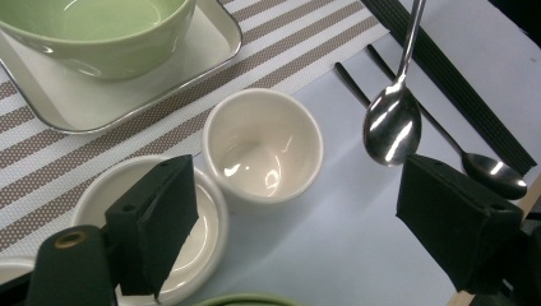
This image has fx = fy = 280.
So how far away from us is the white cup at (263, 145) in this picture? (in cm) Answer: 20.2
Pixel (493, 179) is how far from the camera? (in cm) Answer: 23.3
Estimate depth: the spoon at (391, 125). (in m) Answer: 0.164
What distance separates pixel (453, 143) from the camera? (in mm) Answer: 251
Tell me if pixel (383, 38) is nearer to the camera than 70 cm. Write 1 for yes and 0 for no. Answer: 1
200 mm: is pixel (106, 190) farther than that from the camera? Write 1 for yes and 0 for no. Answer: 0
